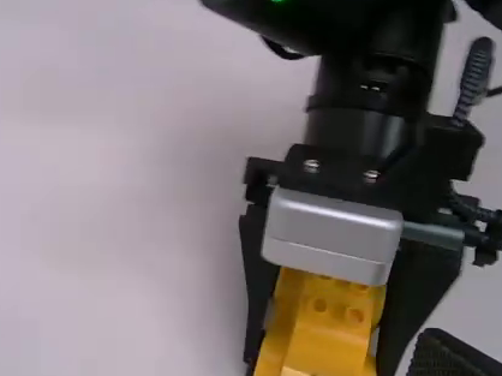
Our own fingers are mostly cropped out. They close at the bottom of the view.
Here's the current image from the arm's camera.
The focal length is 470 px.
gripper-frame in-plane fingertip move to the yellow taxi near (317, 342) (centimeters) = right: 6.1 and down: 8.6
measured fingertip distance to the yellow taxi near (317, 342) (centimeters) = 14.0
